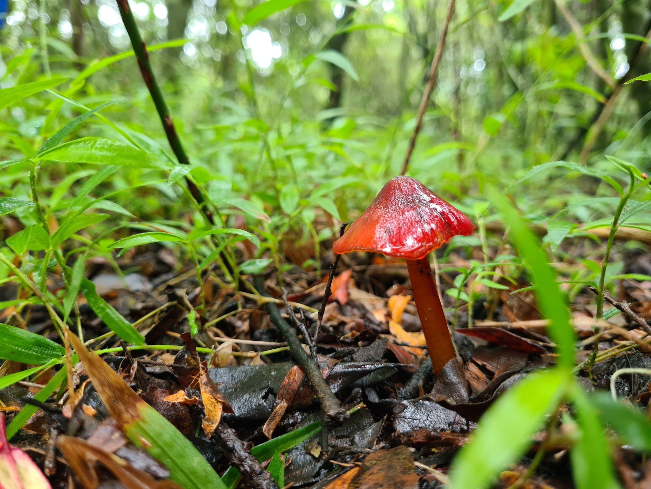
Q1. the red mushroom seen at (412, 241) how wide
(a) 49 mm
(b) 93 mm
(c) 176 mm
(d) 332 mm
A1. a

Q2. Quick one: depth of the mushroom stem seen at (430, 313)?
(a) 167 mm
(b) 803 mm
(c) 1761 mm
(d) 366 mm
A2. a

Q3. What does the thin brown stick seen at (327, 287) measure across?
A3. 2 mm

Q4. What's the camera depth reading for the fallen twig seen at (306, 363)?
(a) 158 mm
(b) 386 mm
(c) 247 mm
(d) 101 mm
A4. a

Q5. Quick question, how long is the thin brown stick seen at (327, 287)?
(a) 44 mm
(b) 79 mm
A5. a

